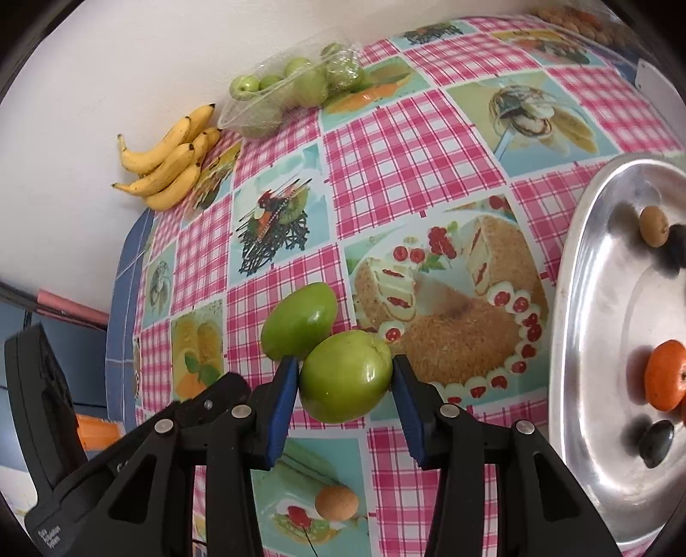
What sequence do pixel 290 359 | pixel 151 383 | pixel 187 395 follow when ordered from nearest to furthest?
1. pixel 290 359
2. pixel 187 395
3. pixel 151 383

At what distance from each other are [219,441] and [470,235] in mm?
156

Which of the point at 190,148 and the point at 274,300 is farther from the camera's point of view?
the point at 190,148

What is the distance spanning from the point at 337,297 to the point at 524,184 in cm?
14.6

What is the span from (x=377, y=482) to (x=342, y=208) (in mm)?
190

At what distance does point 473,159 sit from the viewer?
14.7 centimetres

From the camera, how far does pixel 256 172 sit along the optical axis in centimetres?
25.7

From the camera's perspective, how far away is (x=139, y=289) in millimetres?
382

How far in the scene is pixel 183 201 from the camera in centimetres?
36.8

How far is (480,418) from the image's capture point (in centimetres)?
11.3

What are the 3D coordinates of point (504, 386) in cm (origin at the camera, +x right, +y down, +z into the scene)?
(8.5, 4.7, 11.2)

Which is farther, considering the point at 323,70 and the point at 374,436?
the point at 323,70

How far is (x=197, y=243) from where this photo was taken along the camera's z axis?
0.945 ft

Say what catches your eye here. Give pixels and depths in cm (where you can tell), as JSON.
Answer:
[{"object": "green fruit", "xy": [345, 376], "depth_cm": 10.0}, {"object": "steel tray", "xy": [574, 325]}, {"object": "small brown fruit", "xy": [336, 502], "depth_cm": 11.9}]

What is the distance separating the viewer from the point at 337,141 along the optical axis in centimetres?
21.1

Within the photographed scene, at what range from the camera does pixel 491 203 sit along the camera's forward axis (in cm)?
13.6

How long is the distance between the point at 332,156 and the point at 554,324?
8.16 inches

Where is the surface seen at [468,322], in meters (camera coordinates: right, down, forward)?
(0.069, 0.015, 0.130)
